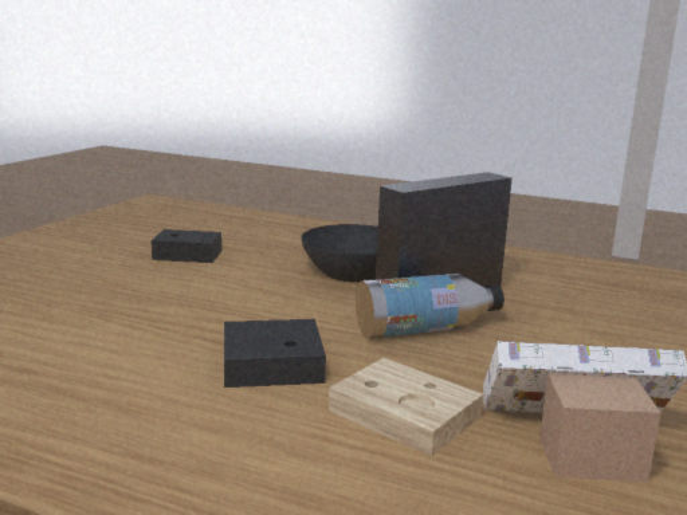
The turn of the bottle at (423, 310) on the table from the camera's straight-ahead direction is 72°.
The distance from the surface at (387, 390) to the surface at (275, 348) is 13 centimeters.
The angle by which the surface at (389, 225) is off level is 90°.
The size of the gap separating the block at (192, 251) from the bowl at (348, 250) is 13 centimeters.
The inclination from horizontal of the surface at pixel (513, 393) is 54°.
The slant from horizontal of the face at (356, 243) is 55°.
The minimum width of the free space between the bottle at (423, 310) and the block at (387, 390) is 7 centimeters.
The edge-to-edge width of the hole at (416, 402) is 3 centimeters.
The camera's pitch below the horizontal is 18°.
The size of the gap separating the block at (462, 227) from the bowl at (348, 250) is 5 centimeters.
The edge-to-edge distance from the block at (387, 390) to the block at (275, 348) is 4 centimeters.
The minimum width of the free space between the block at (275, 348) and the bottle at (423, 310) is 6 centimeters.
